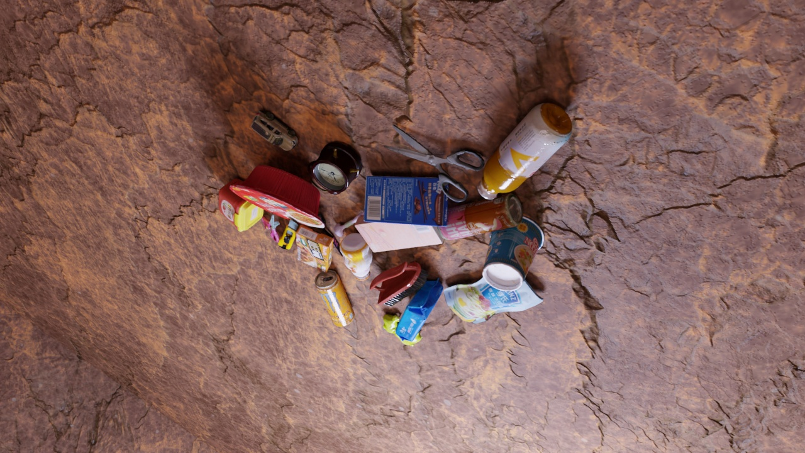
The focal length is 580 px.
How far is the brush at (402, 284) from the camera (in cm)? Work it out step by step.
Edges: (377, 302), (427, 274)
Actual size parallel to the image plane ≈ 12.1 cm
Size in the image = √((427 - 377)² + (302 - 274)²) = 57 px
Distance = focal length × actual size / size in the image = 580 × 12.1 / 57 = 123.1 cm
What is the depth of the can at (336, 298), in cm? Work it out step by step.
Edges: (322, 272), (347, 324)
Actual size parallel to the image plane ≈ 13.9 cm
Size in the image = √((347 - 322)² + (324 - 272)²) = 58 px
Distance = focal length × actual size / size in the image = 580 × 13.9 / 58 = 139.0 cm
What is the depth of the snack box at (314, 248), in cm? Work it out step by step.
Edges: (295, 240), (331, 256)
Actual size parallel to the image plane ≈ 8.6 cm
Size in the image = √((331 - 295)² + (256 - 240)²) = 39 px
Distance = focal length × actual size / size in the image = 580 × 8.6 / 39 = 127.9 cm
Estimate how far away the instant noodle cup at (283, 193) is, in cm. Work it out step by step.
Edges: (230, 185), (324, 225)
Actual size parallel to the image plane ≈ 19.9 cm
Size in the image = √((324 - 230)² + (225 - 185)²) = 102 px
Distance = focal length × actual size / size in the image = 580 × 19.9 / 102 = 113.2 cm
